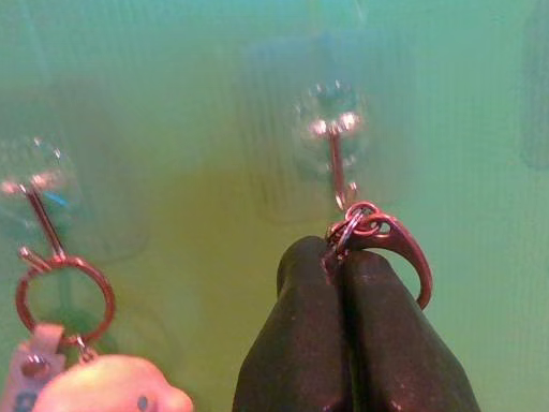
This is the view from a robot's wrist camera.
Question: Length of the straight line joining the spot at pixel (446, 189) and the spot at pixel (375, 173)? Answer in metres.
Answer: ~0.025 metres

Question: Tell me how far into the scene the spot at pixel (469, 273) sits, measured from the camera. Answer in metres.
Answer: ~0.150 metres

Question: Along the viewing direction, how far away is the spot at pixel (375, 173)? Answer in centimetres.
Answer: ~13.6 centimetres

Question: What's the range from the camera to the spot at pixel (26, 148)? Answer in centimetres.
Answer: ~12.7 centimetres

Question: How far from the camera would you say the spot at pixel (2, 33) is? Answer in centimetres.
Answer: ~11.8 centimetres

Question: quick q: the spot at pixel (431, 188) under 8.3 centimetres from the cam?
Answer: no

